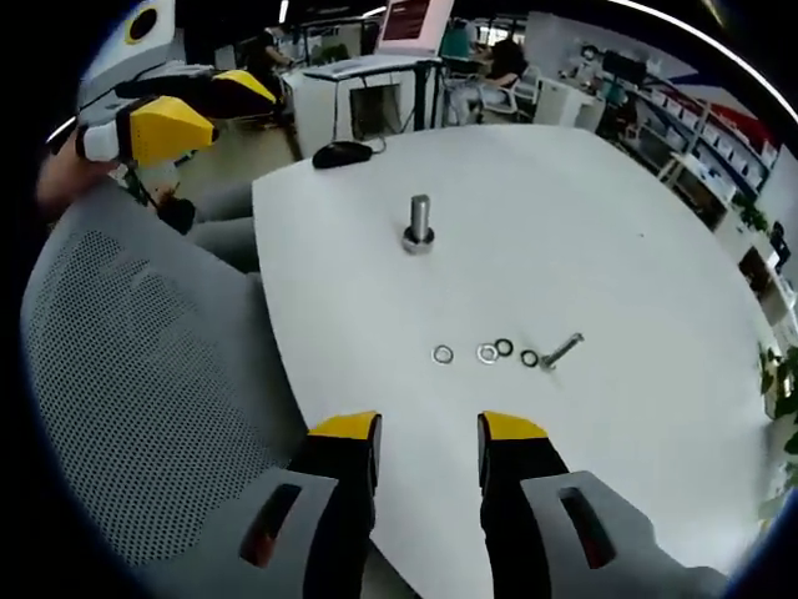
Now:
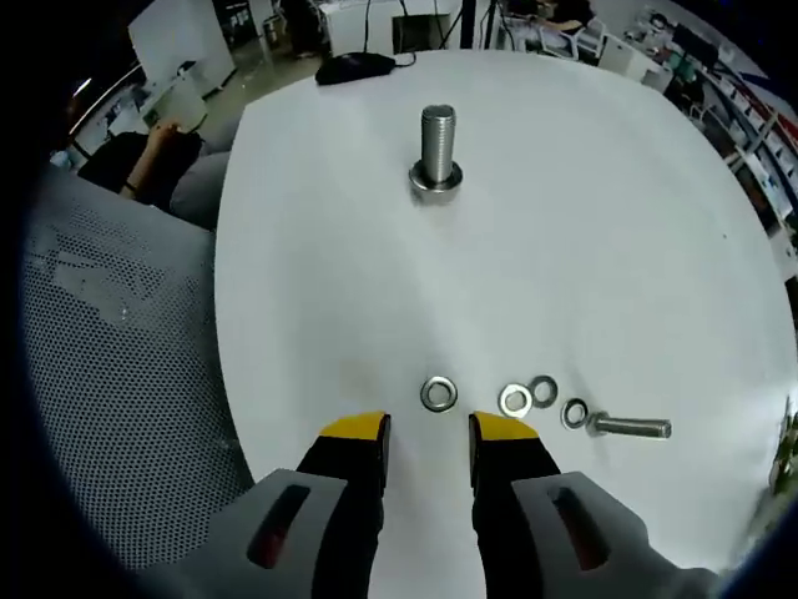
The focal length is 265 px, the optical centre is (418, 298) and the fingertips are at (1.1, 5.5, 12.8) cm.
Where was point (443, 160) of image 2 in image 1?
[423, 226]
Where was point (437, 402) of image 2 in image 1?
[441, 357]
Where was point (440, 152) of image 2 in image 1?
[422, 222]
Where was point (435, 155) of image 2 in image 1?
[419, 224]
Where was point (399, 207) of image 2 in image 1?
[395, 257]
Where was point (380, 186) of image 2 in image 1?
[383, 245]
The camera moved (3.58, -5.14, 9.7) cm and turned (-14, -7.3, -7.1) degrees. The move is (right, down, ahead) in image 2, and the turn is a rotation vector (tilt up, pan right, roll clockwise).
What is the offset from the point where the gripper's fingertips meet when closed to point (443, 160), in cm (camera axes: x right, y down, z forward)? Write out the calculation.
Match in image 1: (423, 226)
Lens distortion: too large to triangulate
Depth by eye ~ 14.4 cm
Right of the camera ~ 1.5 cm
Down from the camera ~ -8.4 cm
Offset = (right, down, depth) - fingertips = (1.5, -8.4, 14.4) - (1.1, 5.5, 12.8) = (0.4, -13.9, 1.6) cm
Between the fingers? no
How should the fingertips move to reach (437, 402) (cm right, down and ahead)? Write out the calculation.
Match in image 1: (441, 357)
Lens distortion: small
Without the rotation = (441, 357) rotated by (14, 7.3, 7.1) degrees = (471, 296)
Shift in y = 296 - 402 = -106 px
Pixels from centre = 296 - 298 = -2 px
Depth = (focal length * move down - pixels from centre * move ahead) / shift = (265 * (-5.14) - (-2) * 9.7) / (-106) = (-1362.1 - (-19.4)) / (-106) = -1342.7 / (-106) = 12.7 cm
Right of the camera ~ 1.0 cm
Down from the camera ~ 5.2 cm
Offset = (right, down, depth) - fingertips = (1.0, 5.2, 12.7) - (1.1, 5.5, 12.8) = (-0.1, -0.3, -0.1) cm
Between the fingers? yes
